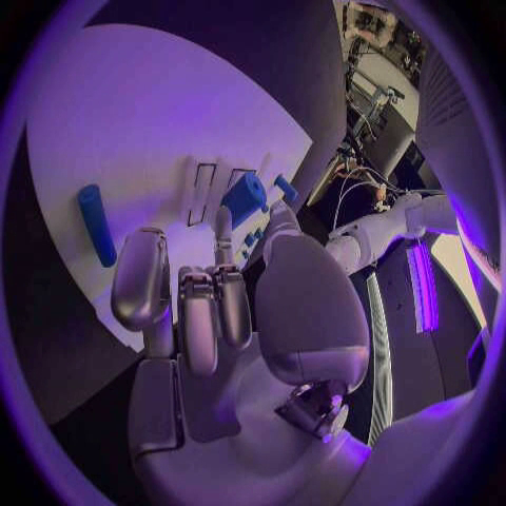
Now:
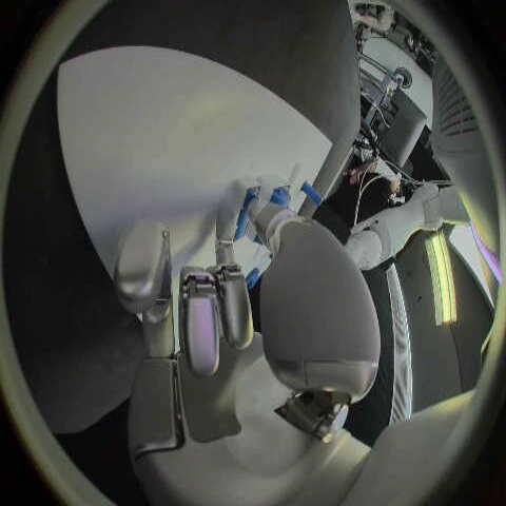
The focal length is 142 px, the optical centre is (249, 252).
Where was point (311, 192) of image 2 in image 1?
[286, 187]
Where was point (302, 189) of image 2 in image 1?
[275, 182]
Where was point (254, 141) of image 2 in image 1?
[214, 117]
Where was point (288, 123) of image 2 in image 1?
[256, 104]
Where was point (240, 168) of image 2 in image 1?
[197, 144]
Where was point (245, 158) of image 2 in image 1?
[202, 134]
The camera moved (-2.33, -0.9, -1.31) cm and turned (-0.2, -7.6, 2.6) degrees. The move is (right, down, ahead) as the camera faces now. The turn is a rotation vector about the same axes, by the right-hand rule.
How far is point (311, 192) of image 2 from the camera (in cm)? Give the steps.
In image 1: (286, 187)
Lens distortion: too large to triangulate
Estimated depth ≈ 22.9 cm
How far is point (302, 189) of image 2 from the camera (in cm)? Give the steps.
In image 1: (275, 182)
Lens distortion: too large to triangulate
Estimated depth ≈ 24.0 cm
